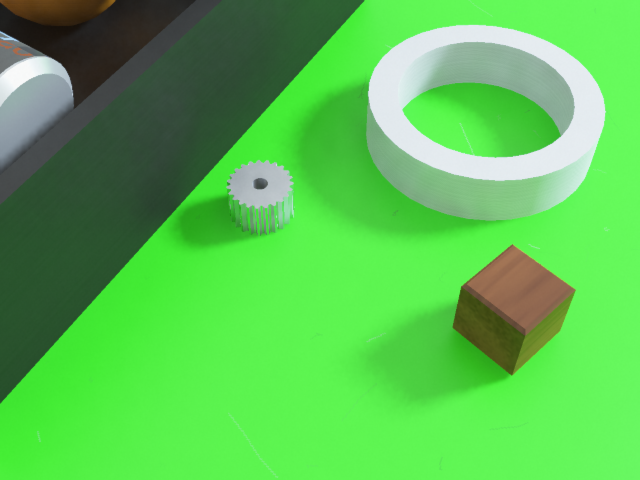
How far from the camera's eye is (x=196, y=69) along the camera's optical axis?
13.08 inches

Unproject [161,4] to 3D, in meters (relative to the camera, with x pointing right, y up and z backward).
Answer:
(-0.083, 0.124, -0.449)

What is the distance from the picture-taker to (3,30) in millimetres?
435

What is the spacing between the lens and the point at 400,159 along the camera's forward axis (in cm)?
35.4

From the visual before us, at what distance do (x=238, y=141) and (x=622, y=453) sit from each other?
20.6 cm

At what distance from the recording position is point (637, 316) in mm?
326

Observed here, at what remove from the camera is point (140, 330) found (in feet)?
1.05

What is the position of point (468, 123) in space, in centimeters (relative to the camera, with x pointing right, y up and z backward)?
(6.8, 5.4, -39.5)

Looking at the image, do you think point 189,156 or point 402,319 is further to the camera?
point 189,156

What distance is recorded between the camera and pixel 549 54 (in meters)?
0.39

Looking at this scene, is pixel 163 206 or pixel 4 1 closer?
pixel 163 206

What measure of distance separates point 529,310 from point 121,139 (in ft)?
0.51

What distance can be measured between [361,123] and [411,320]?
0.11 metres

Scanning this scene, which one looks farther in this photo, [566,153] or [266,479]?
[566,153]

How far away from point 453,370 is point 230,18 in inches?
6.37

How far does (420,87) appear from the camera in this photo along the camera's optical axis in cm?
40.5

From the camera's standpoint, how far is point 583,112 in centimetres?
36.4
